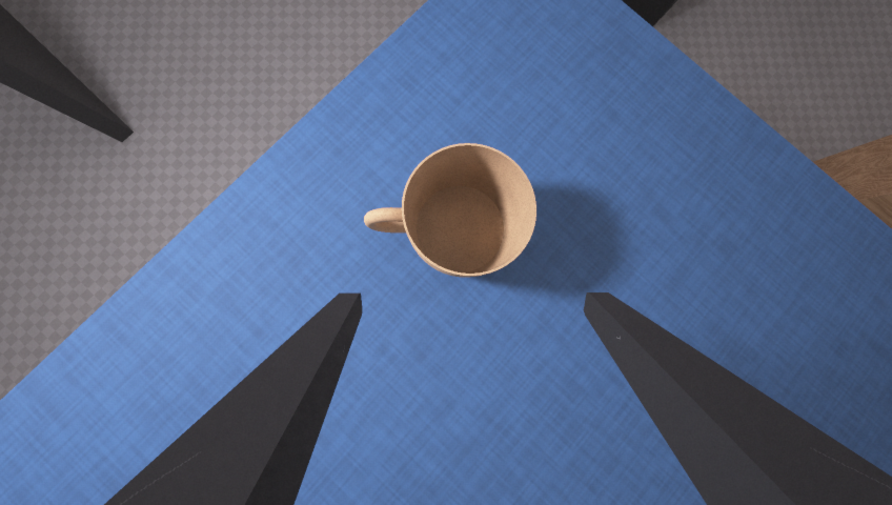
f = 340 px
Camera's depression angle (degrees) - 83 degrees
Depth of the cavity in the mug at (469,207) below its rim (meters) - 0.074 meters
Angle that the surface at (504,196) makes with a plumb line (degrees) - 6 degrees
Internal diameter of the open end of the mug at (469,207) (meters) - 0.089 meters
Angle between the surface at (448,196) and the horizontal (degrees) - 0 degrees
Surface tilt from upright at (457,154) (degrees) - 1 degree
